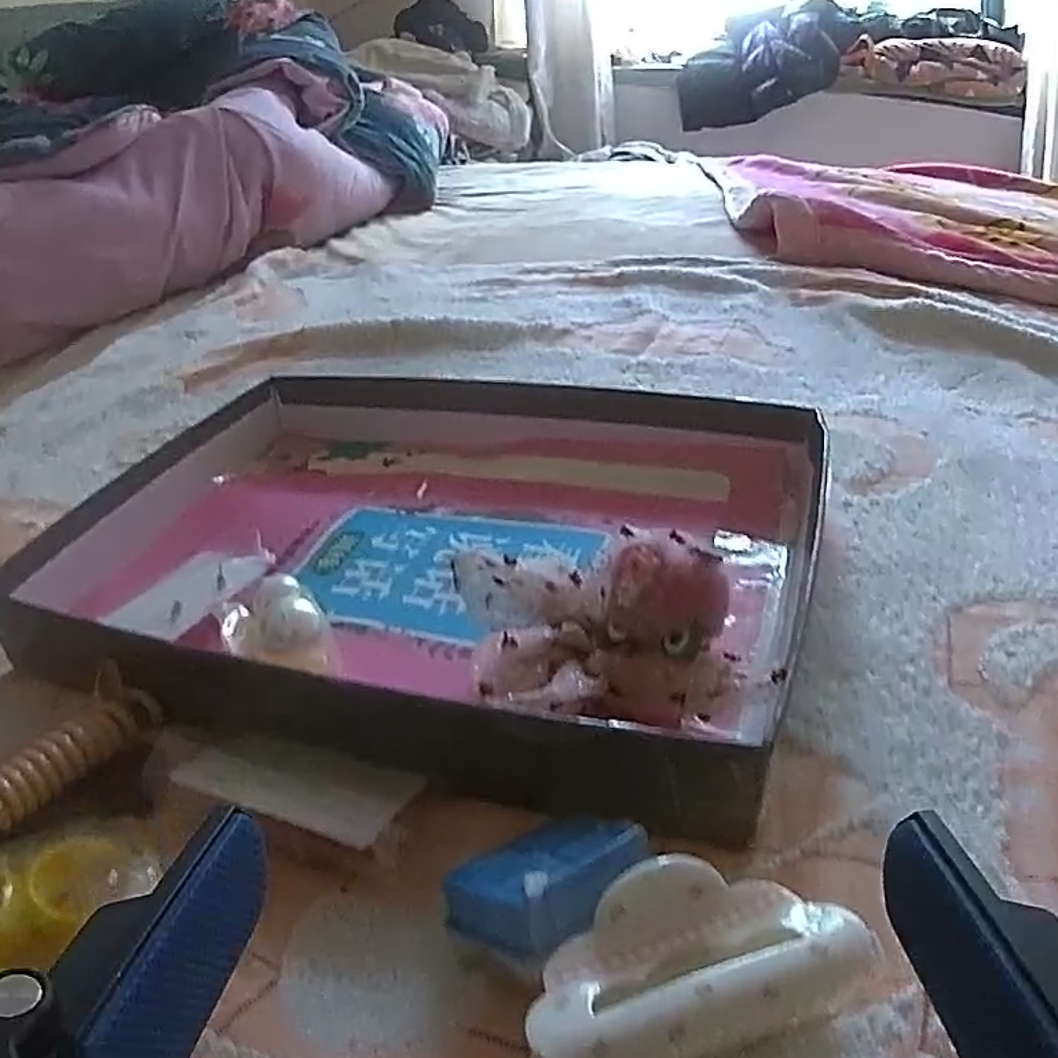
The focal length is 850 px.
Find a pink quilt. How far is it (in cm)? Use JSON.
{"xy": [914, 222], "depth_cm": 76.9}
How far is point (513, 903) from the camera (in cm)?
16.9
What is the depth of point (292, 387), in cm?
44.9
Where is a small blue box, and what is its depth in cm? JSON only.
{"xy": [531, 893], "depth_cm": 16.9}
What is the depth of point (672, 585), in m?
0.243
